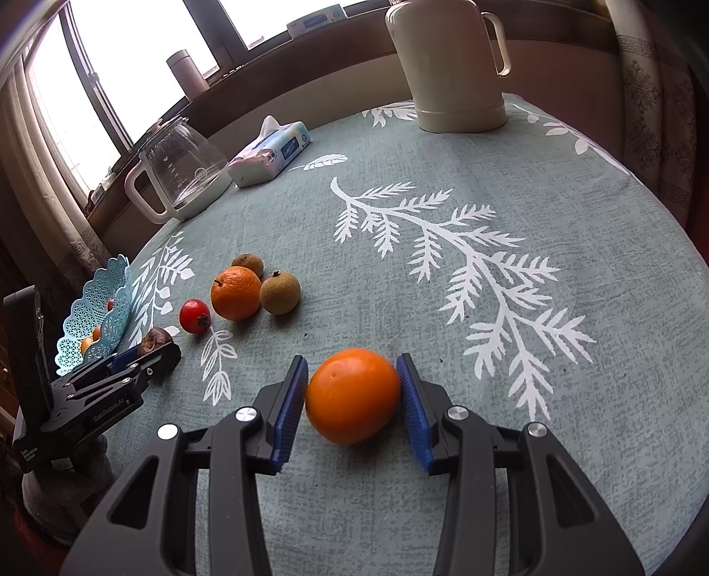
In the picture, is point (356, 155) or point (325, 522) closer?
point (325, 522)

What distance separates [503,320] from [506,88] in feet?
2.070

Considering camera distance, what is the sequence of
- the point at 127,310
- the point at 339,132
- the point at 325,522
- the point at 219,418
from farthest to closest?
the point at 339,132 > the point at 127,310 > the point at 219,418 > the point at 325,522

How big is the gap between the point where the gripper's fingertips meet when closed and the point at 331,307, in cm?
5.0

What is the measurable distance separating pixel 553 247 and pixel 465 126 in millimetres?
215

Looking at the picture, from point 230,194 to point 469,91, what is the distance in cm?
39.2

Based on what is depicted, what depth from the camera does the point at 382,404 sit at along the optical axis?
0.318 feet

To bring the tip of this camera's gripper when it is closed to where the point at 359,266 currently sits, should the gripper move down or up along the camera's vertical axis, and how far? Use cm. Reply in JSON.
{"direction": "up", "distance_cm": 5.4}

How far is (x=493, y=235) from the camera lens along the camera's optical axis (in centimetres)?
15.4

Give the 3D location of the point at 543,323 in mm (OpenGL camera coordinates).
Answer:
(93, -15, -109)

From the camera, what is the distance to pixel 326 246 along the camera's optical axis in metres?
0.210

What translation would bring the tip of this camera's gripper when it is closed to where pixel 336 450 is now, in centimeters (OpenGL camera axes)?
(-0.8, -3.6, 1.9)

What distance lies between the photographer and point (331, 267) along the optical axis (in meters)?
0.192

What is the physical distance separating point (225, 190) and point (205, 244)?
0.216 m

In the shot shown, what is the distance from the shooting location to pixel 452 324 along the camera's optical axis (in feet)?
0.425

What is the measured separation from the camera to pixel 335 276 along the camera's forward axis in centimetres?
18.5

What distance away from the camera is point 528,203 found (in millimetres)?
159

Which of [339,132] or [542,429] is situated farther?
[339,132]

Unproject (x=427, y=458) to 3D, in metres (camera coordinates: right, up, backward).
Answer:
(0.021, -0.046, -0.064)

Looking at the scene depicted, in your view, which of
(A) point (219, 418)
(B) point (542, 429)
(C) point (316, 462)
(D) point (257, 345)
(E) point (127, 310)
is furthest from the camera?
(E) point (127, 310)

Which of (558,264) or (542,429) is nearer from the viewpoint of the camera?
(542,429)

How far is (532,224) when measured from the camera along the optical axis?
0.147m

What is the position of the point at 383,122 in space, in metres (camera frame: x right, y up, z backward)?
(0.050, 0.272, -0.372)

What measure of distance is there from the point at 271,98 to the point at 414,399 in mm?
659

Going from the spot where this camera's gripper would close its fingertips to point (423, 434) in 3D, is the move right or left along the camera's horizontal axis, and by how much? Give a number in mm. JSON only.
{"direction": "right", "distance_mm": 20}

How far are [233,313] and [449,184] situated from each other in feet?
0.640

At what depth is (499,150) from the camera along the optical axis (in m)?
0.212
